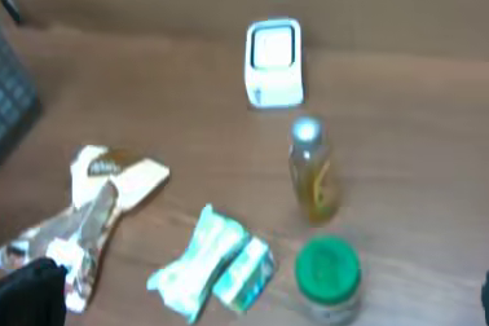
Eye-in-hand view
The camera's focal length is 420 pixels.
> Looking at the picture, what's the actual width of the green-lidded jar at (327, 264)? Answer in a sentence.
For the green-lidded jar at (327, 264), the width is 6.2 cm.
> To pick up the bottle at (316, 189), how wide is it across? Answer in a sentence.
Measured across, the bottle at (316, 189) comes to 4.6 cm.
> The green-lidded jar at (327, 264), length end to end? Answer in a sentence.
The span of the green-lidded jar at (327, 264) along its longest direction is 9.7 cm.
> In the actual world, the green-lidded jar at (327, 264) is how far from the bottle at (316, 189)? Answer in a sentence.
Going straight from the green-lidded jar at (327, 264) to the bottle at (316, 189) covers 8.8 cm.
